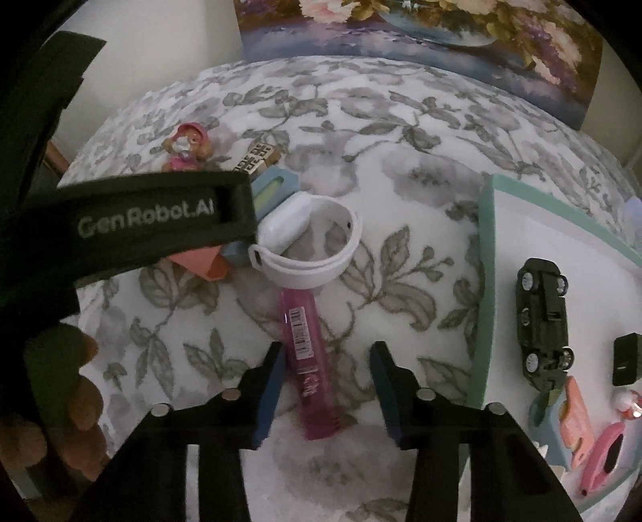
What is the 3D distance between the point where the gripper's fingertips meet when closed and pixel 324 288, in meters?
0.035

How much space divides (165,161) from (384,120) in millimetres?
219

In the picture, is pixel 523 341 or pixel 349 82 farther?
pixel 349 82

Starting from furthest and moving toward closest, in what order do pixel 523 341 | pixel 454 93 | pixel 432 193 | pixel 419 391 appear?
1. pixel 454 93
2. pixel 432 193
3. pixel 523 341
4. pixel 419 391

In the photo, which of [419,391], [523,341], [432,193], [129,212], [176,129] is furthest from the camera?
[176,129]

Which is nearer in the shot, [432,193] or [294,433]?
[294,433]

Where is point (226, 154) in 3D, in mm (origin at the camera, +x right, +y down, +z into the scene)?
(-89, -117, 190)

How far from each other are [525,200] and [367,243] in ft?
0.403

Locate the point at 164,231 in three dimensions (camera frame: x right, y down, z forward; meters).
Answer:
(-0.041, -0.013, 0.052)

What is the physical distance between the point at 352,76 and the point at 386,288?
0.270 m

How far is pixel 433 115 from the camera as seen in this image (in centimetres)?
18.2

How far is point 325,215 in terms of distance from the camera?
150 millimetres

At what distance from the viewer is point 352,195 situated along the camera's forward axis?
15.8cm

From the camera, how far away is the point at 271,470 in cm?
10.6

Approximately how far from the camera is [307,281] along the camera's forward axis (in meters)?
0.118

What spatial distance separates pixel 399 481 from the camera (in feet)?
0.320

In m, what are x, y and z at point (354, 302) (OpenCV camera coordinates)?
(0.016, 0.011, 0.135)

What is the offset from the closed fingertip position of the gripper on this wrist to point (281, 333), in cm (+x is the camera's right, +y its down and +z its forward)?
(-2.5, -0.8, 0.4)

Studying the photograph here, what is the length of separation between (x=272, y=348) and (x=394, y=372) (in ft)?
0.190

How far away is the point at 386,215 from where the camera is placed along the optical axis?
15.0cm

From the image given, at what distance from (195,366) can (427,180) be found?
7.88 inches

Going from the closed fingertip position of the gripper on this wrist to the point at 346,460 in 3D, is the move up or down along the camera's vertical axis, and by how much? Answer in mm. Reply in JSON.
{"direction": "down", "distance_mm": 58}

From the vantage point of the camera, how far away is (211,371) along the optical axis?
12.9 centimetres

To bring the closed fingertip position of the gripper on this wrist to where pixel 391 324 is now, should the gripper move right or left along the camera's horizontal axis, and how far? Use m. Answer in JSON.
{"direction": "right", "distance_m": 0.034}

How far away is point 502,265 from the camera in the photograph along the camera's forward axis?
12.8cm

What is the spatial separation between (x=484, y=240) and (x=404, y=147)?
3.89 inches

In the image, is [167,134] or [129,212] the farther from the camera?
[167,134]
